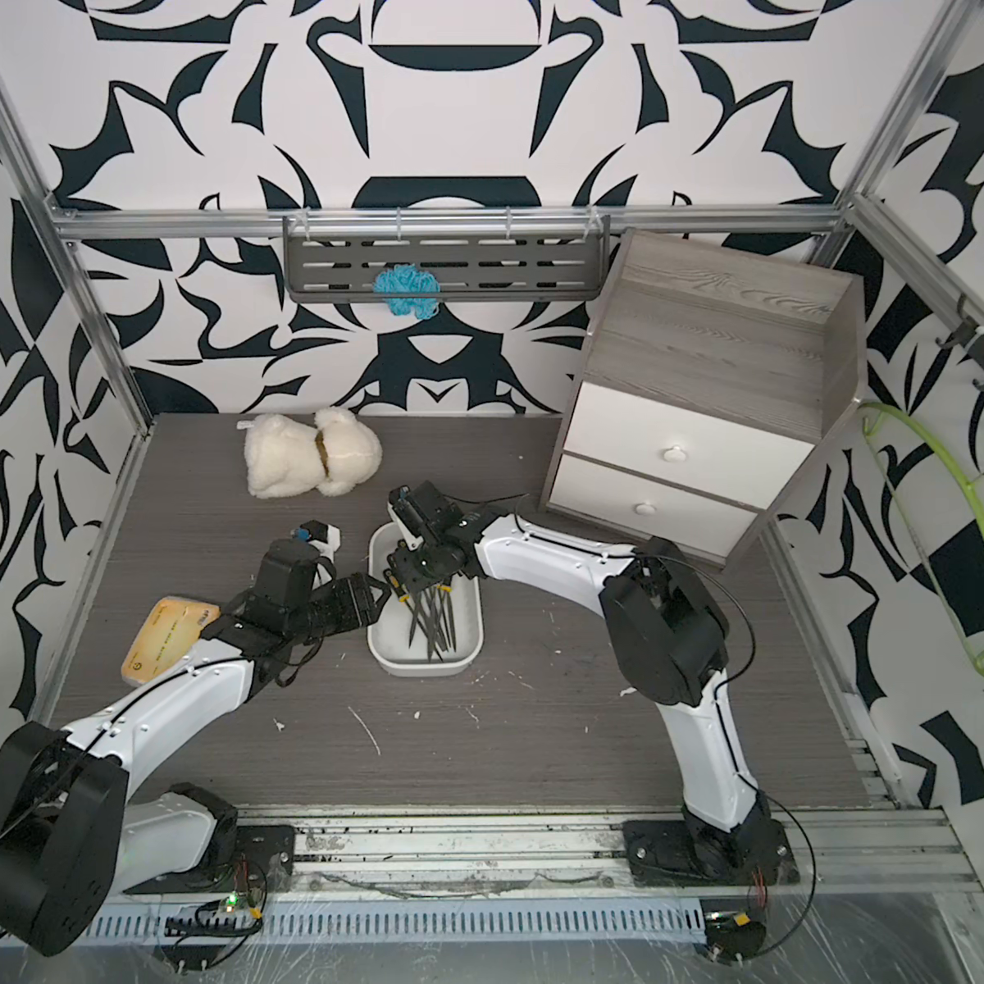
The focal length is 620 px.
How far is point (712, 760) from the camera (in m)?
0.602
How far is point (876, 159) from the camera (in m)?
0.868
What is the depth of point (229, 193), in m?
0.925
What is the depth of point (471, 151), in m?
0.883
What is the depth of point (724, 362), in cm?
86.0
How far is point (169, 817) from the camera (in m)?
0.591
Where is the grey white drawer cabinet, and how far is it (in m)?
(706, 384), 0.832 m
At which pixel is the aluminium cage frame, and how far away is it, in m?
(64, 223), 0.926 m
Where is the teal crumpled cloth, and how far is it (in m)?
(399, 278), 0.923 m
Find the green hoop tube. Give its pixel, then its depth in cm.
(873, 407), 87.3 cm
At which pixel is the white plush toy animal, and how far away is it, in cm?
(284, 457), 101.0 cm
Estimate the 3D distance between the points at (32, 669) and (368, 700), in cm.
50.5
